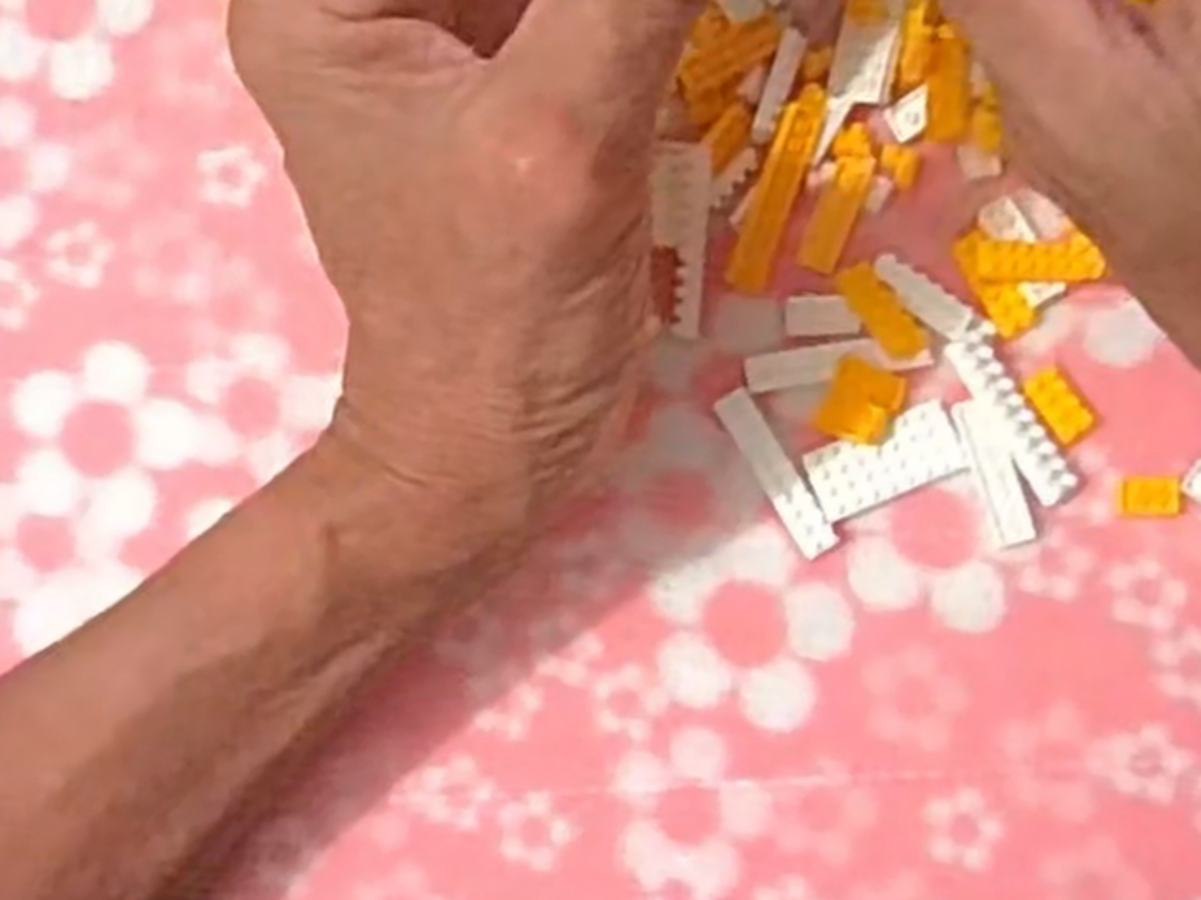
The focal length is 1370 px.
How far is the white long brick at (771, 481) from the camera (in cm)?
29.8
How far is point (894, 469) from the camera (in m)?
0.29
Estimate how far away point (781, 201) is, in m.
0.29
